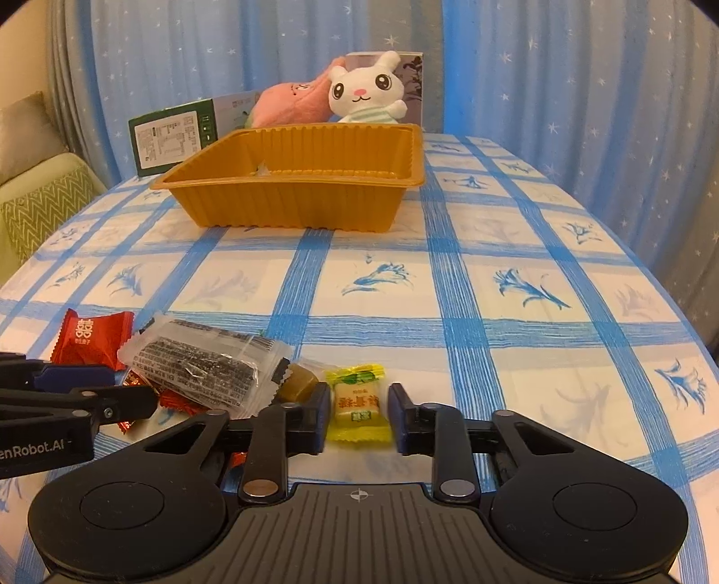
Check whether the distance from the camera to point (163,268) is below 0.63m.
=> Yes
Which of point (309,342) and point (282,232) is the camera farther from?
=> Point (282,232).
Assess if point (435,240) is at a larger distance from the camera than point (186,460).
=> Yes
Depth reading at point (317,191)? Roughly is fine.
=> Its depth is about 0.28m.
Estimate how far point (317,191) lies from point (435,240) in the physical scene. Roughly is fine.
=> Approximately 0.12m.
